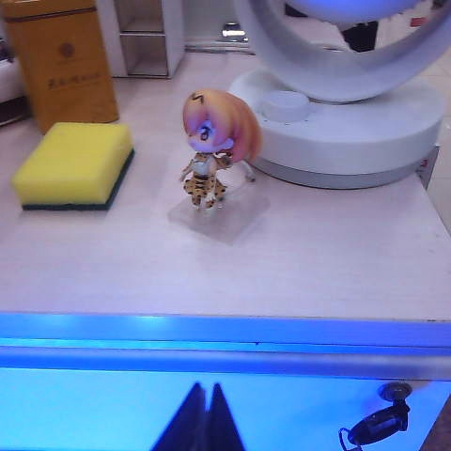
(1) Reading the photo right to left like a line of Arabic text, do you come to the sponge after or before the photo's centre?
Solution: After.
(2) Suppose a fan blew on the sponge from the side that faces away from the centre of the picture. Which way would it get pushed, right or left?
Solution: Right.
